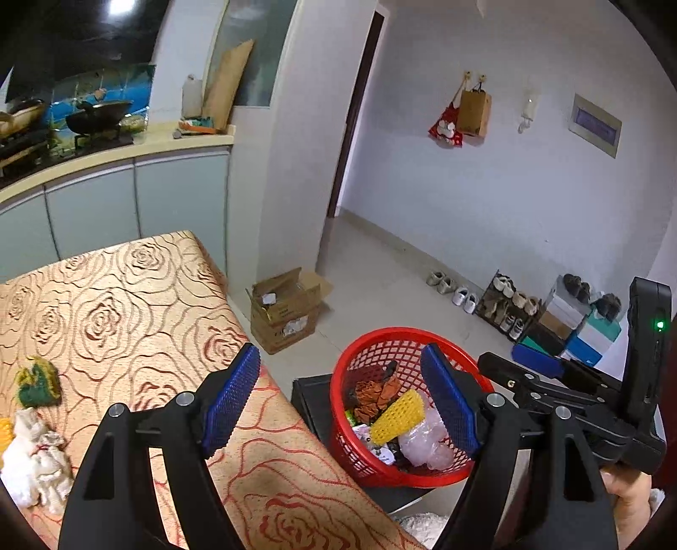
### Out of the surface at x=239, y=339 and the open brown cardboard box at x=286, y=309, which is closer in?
The surface at x=239, y=339.

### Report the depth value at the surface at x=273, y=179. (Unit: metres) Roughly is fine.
0.79 metres.

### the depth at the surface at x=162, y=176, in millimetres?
718 millimetres.

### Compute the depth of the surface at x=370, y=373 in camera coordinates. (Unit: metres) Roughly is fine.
0.34 metres.

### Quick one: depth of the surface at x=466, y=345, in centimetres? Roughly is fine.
135 centimetres.

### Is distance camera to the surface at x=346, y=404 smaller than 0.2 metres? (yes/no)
No.

